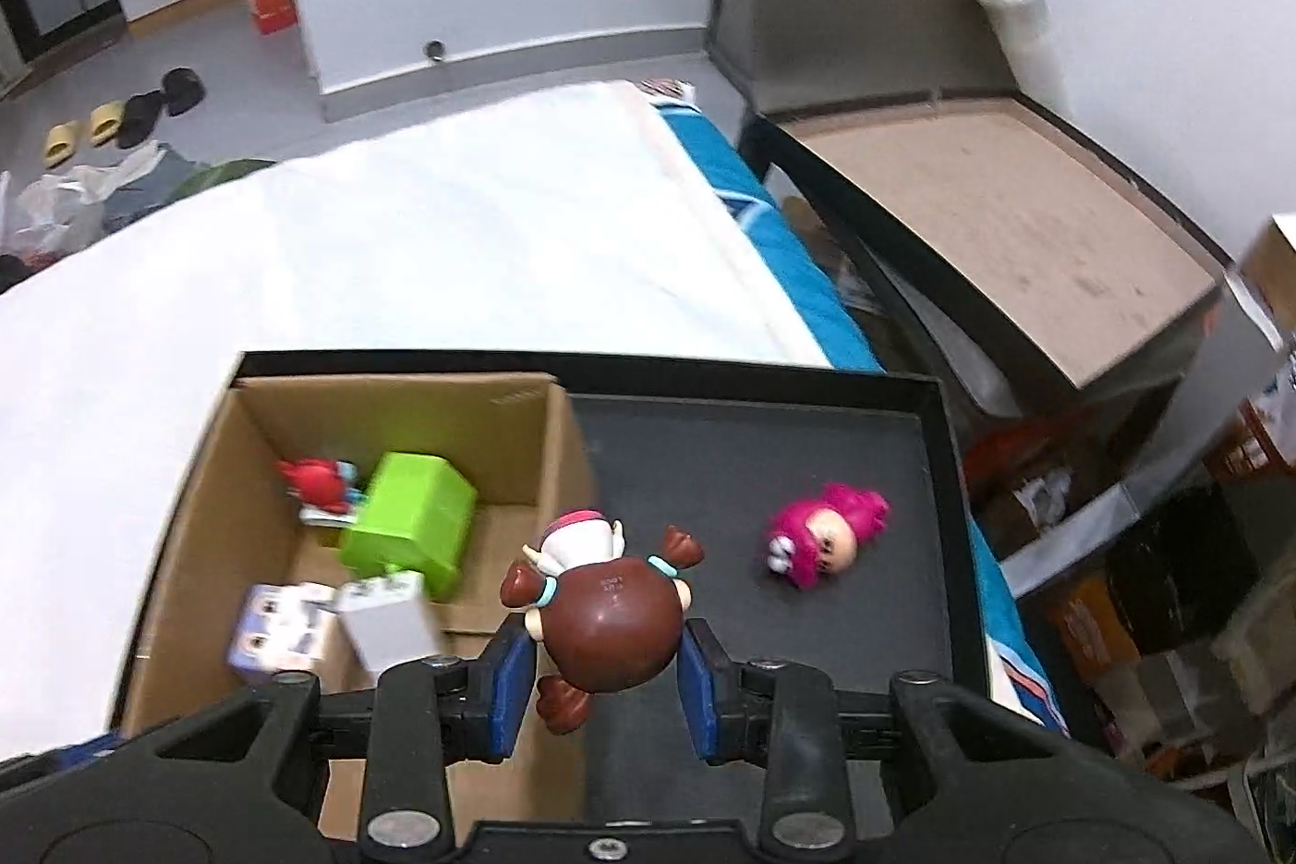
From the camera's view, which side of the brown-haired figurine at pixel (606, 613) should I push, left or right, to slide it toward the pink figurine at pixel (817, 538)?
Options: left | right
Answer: left
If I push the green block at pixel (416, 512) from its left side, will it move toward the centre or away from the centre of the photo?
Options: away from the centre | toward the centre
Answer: toward the centre
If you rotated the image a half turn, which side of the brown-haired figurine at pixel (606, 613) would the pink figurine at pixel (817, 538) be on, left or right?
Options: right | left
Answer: left
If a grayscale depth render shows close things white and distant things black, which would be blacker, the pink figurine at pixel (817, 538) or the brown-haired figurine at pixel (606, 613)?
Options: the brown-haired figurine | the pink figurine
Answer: the pink figurine
